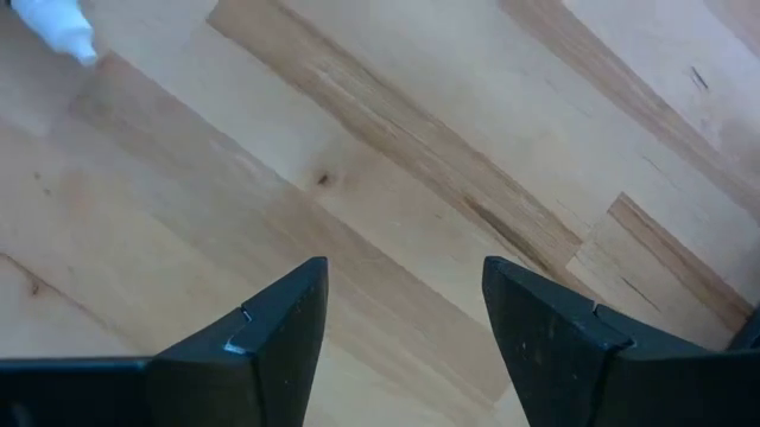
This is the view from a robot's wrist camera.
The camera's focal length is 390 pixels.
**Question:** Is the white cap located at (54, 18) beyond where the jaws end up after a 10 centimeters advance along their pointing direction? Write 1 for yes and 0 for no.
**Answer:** 0

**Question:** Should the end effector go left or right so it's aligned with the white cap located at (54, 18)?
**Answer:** Left.

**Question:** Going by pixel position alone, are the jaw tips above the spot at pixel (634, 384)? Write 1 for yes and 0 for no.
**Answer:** 1.

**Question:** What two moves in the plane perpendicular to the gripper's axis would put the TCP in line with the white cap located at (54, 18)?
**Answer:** Left: 12.0 centimeters / up: 7.2 centimeters.

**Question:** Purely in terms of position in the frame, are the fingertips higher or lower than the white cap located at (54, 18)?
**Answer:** Lower.

